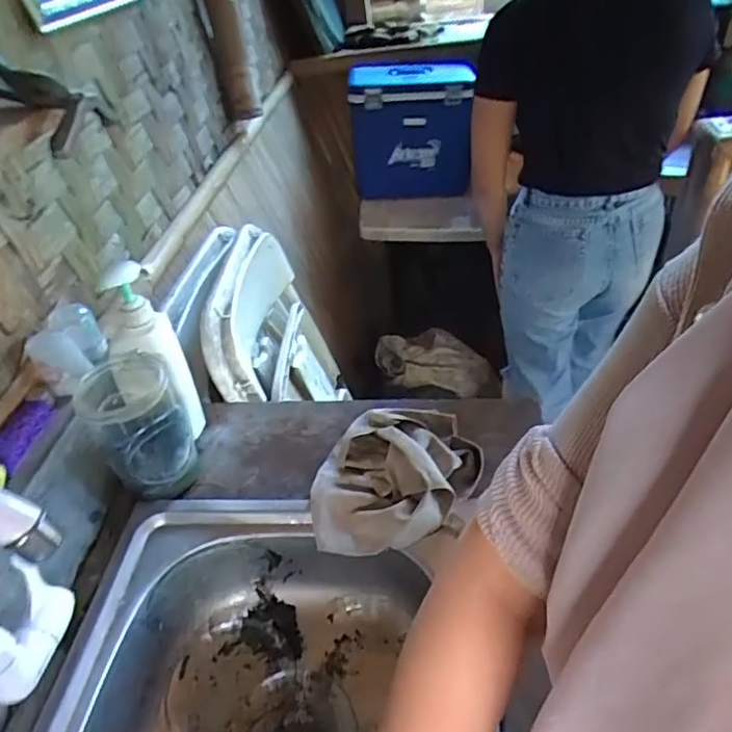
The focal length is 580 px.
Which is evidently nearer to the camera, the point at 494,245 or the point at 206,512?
the point at 206,512

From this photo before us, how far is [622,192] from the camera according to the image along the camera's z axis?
1.086m

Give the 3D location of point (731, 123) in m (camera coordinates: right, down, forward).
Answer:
(0.680, -0.452, 1.077)

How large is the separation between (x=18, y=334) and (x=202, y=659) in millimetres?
433

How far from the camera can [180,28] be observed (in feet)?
3.757

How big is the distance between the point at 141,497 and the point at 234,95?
1.235m

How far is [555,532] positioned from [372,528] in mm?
331

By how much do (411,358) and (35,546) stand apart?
4.888 feet

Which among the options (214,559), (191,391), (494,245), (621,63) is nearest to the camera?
(214,559)

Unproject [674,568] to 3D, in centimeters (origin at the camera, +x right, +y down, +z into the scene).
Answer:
(10.1, 6.6, 18.9)

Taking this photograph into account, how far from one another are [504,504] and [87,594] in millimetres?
491

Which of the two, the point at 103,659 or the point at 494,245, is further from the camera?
the point at 494,245

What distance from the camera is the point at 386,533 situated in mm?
597

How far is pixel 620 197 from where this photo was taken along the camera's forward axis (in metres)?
1.088

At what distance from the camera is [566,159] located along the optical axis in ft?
3.561

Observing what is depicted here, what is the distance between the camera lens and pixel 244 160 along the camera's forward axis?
1.372m

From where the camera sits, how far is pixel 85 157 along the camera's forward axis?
32.86 inches

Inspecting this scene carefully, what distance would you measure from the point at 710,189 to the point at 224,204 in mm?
1023

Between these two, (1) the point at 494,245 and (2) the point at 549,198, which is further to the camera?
(1) the point at 494,245

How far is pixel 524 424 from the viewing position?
2.359ft

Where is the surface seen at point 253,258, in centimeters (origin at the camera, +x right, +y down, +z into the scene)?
(-20.3, -19.3, 104.1)

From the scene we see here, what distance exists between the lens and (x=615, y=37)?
0.973 meters

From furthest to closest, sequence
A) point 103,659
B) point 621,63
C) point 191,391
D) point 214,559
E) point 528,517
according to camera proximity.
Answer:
point 621,63
point 191,391
point 214,559
point 103,659
point 528,517
